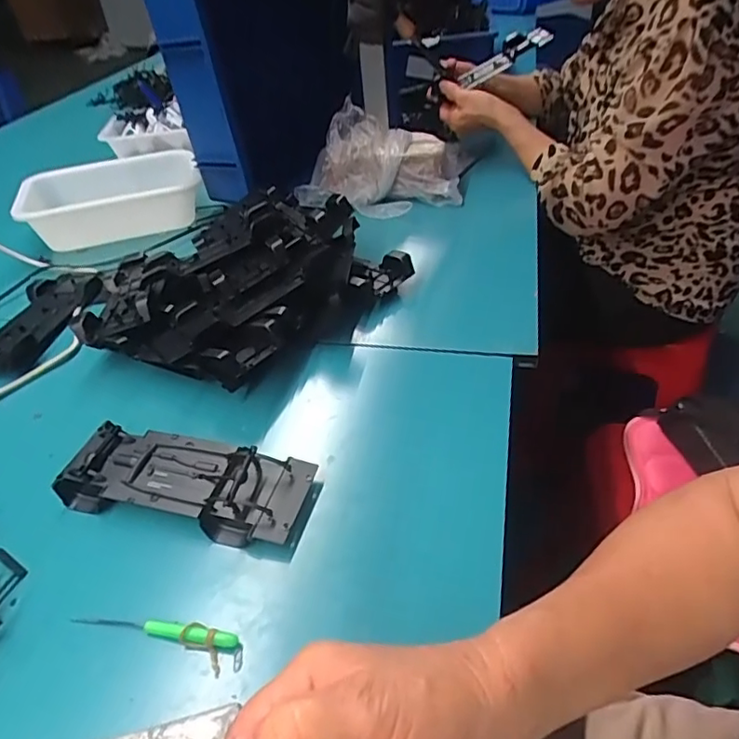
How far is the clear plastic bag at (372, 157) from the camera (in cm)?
84.5
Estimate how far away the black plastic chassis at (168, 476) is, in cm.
44.3
